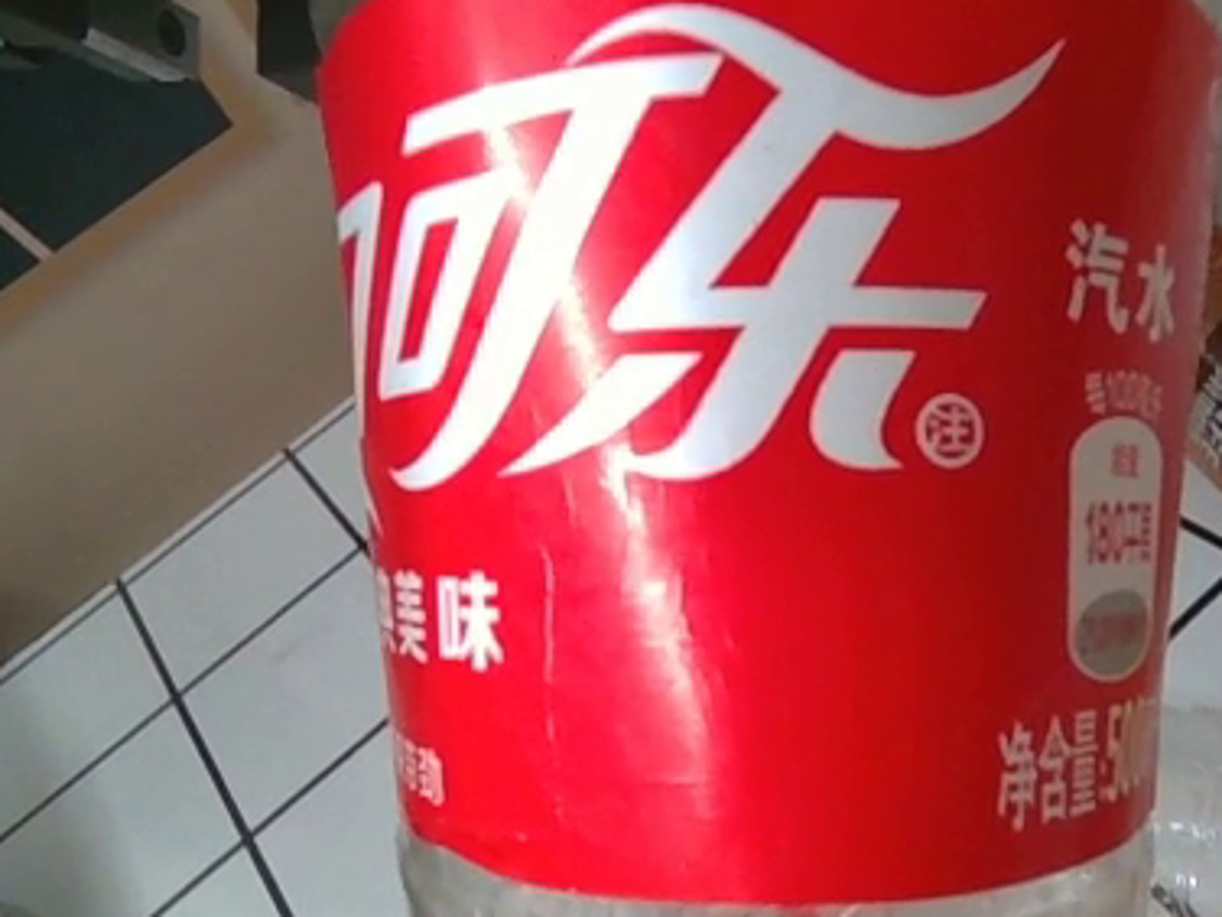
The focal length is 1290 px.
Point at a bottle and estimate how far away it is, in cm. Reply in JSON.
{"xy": [768, 141], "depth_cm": 5.9}
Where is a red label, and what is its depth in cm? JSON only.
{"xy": [778, 216], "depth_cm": 6.0}
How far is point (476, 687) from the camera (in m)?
0.068
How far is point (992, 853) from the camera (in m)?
0.066
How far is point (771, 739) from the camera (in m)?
0.062
